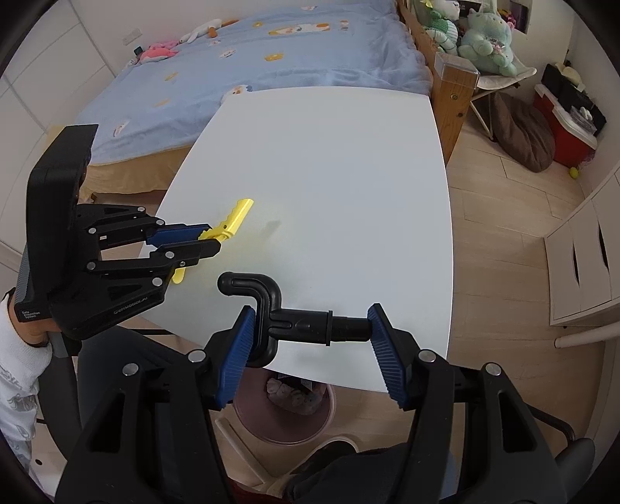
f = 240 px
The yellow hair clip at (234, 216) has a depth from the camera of 19.1cm.
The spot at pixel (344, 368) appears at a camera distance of 16.9cm.
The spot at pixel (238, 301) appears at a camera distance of 20.3cm.
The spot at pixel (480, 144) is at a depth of 80.0cm.
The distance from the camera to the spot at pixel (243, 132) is 29.4cm.
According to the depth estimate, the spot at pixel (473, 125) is 84.8cm from the camera.
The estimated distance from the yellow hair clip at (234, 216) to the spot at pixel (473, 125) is 124.2cm.
